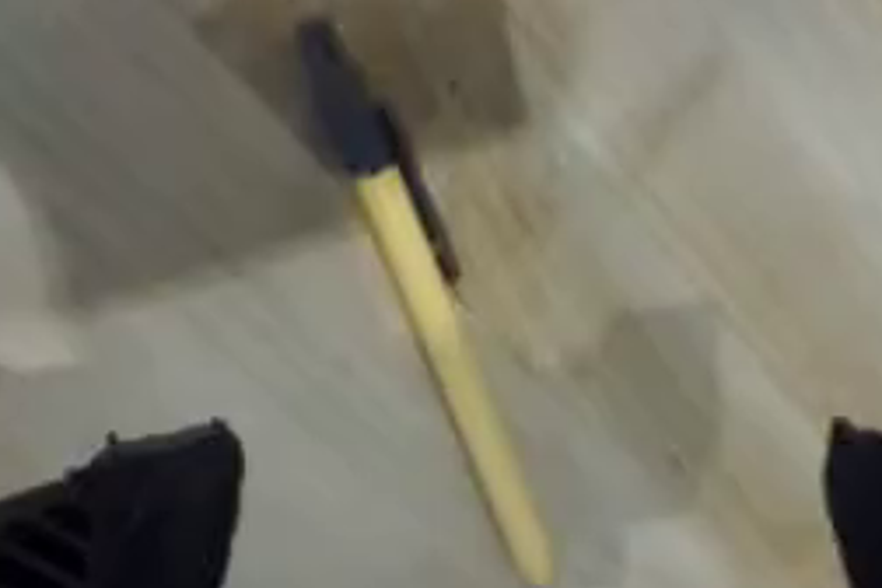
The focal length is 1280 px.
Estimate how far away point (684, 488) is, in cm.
33.8
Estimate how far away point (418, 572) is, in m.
0.310
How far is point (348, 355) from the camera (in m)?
0.289
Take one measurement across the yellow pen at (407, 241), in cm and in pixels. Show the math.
Physical size ~ 14.1 cm
Opposite edges: (310, 22), (552, 565)
Size in the image = sqrt((552 - 310)**2 + (565 - 22)**2) = 594 px
